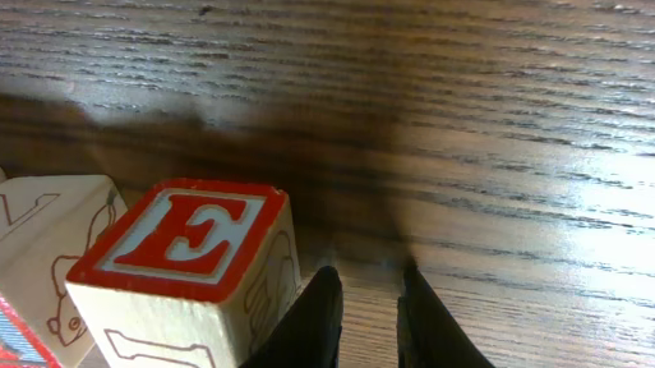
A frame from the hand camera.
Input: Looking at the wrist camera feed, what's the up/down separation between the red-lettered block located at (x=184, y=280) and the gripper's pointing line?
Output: 22 millimetres up
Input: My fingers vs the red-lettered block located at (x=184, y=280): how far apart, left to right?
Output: 29 millimetres to the left
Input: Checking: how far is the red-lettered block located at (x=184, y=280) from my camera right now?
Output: 67 millimetres
